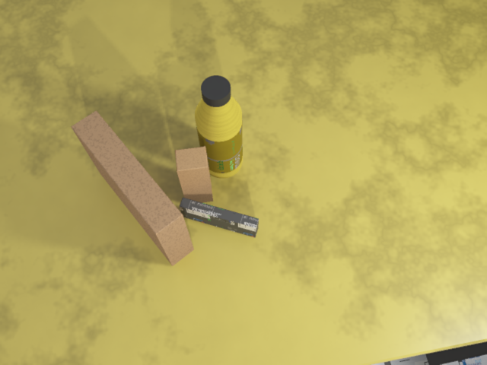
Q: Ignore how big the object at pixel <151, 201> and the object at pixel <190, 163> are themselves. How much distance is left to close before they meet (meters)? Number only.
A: 0.028
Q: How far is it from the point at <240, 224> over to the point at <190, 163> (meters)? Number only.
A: 0.095
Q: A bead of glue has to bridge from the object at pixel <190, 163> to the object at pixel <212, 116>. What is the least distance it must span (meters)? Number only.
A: 0.009
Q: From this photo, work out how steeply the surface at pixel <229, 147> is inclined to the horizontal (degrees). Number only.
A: 90
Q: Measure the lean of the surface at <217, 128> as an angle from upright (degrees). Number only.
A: 22
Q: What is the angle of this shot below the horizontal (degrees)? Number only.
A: 65
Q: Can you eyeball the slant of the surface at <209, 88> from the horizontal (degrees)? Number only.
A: 0
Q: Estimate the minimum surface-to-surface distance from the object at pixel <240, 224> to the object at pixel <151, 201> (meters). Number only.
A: 0.014
